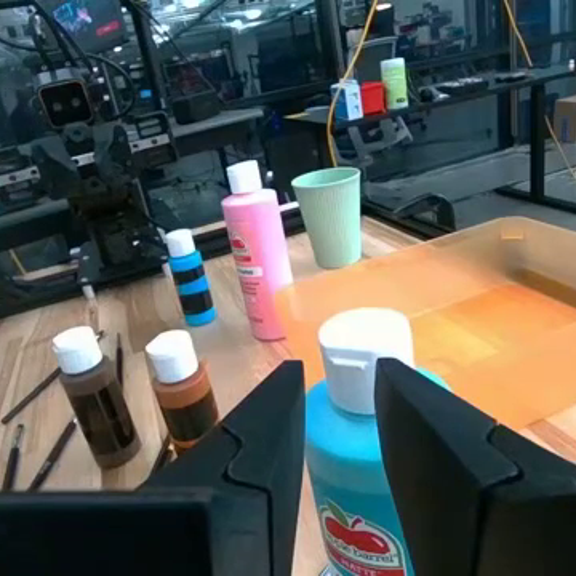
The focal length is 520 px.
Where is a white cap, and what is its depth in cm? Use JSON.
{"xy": [364, 335], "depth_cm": 14.8}
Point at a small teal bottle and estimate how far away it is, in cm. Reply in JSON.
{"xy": [186, 258], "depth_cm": 52.3}
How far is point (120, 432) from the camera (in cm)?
36.0
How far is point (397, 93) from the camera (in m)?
2.41
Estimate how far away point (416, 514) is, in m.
0.08
